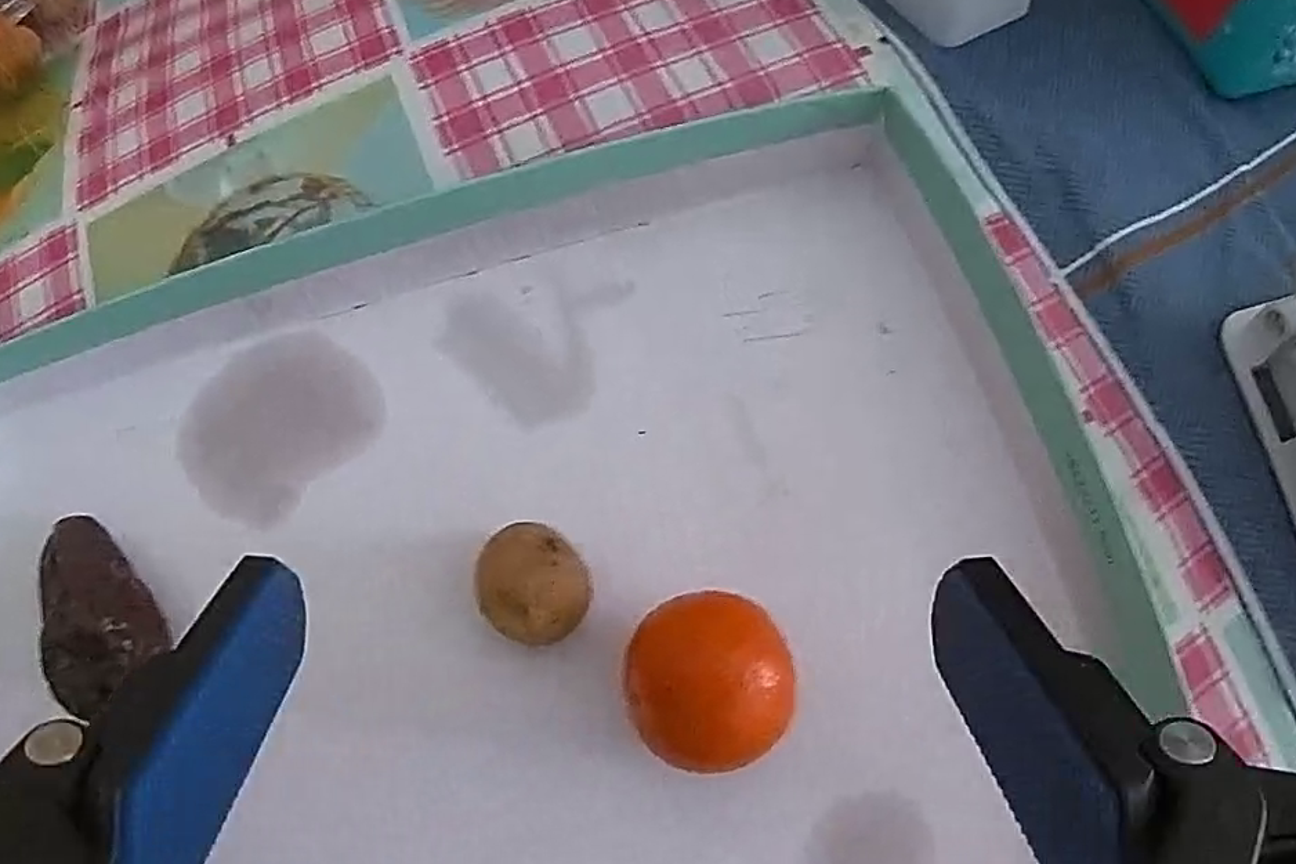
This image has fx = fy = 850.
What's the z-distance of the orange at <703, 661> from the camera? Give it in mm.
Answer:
Maybe 145 mm.
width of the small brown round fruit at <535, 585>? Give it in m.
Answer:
roughly 0.024 m
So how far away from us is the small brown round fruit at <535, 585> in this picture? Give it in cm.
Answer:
I'd estimate 16.5 cm.
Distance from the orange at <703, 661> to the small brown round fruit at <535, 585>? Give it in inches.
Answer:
Looks like 1.5 in.
